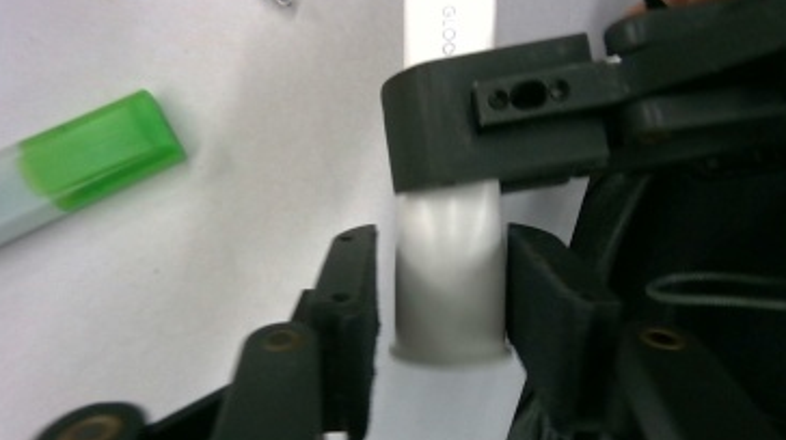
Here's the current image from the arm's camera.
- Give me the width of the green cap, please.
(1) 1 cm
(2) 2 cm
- (2)
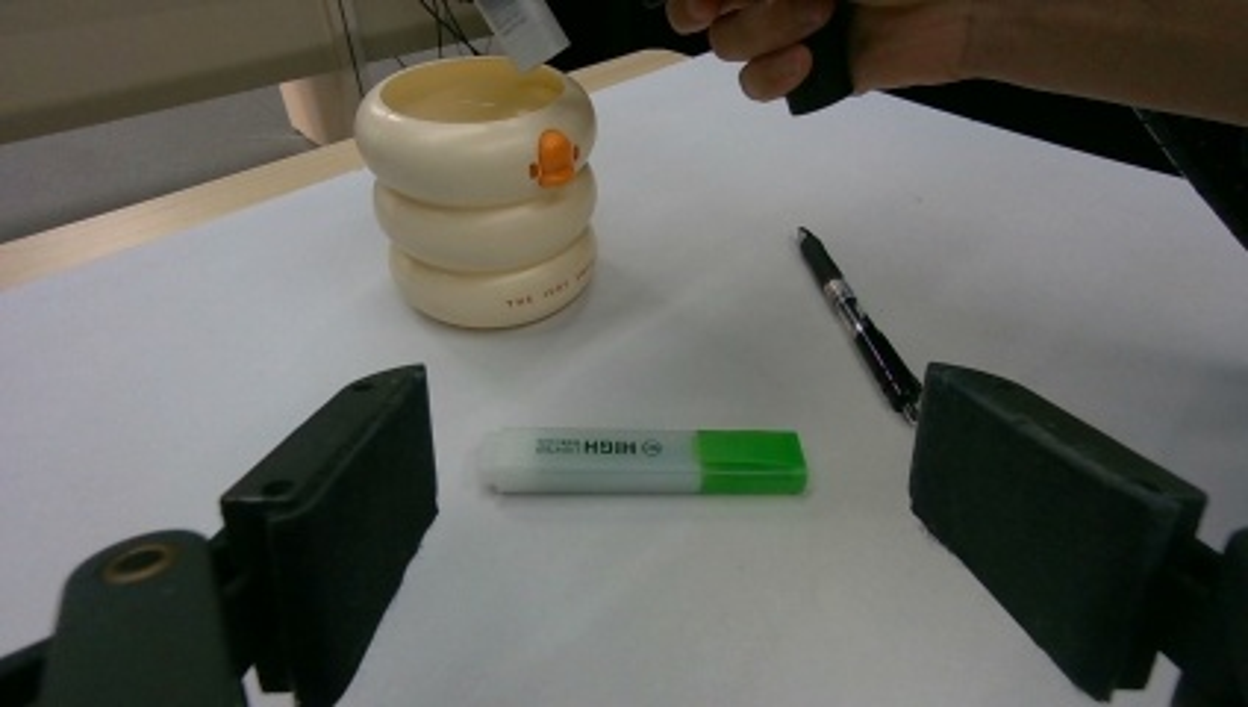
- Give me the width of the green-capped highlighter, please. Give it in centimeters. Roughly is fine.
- 2 cm.
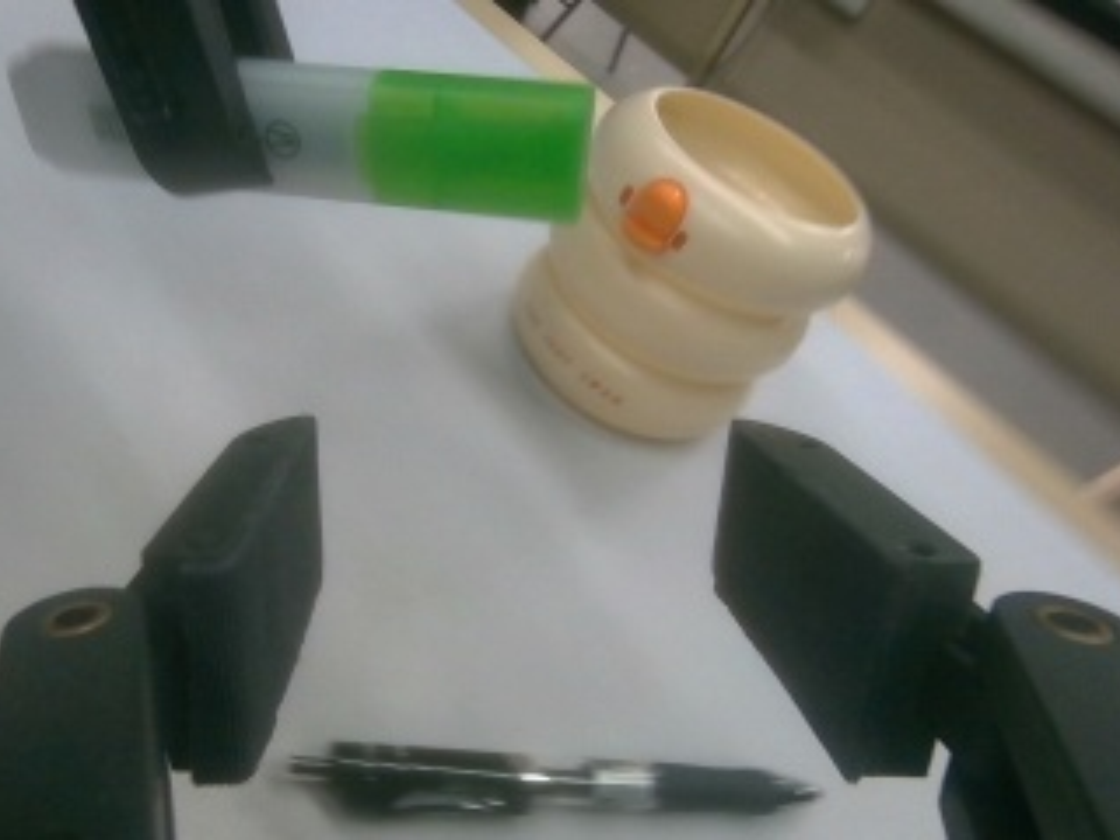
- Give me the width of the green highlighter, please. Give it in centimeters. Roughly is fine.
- 2 cm.
